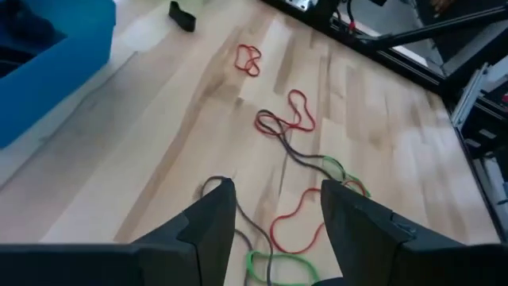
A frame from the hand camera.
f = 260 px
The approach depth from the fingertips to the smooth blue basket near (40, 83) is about 11.9 cm.
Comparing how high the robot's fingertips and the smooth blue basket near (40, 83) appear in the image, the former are lower.
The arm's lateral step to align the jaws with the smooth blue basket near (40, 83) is 19.1 cm to the left.
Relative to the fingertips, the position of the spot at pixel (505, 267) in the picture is lower.
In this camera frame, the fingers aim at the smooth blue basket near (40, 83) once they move up.
